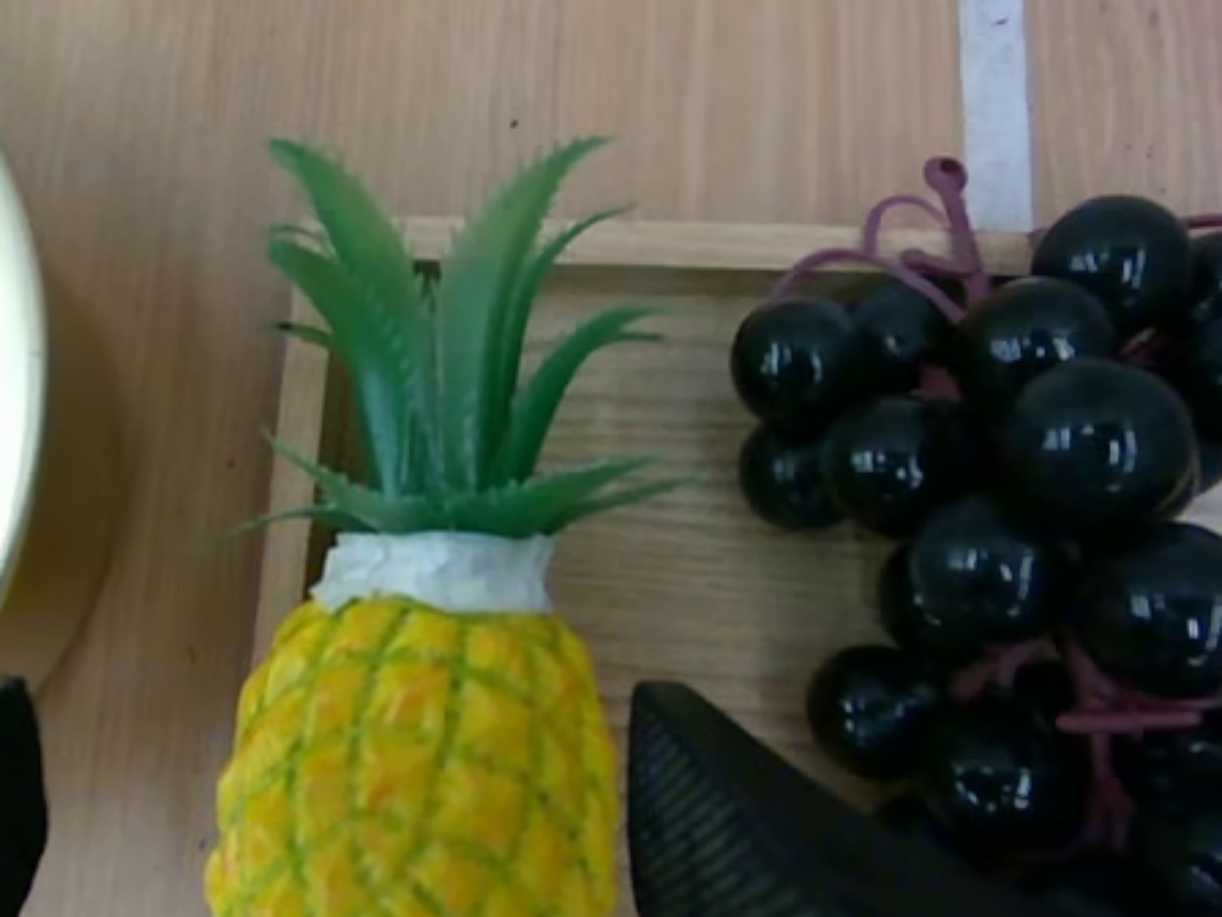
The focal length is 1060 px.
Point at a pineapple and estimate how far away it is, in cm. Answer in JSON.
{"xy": [421, 825], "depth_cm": 13.2}
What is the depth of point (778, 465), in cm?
17.1
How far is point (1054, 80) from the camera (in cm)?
20.3
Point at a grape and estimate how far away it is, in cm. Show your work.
Pixel: (1046, 481)
Edges: (1072, 361), (1114, 527)
Size in pixels = sqrt((1114 - 1072)^2 + (527 - 361)^2) = 171 px
Real size ≈ 2.1 cm
Depth = focal length * real size / size in pixels = 1060 * 2.1 / 171 = 13.0 cm
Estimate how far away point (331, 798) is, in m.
0.135
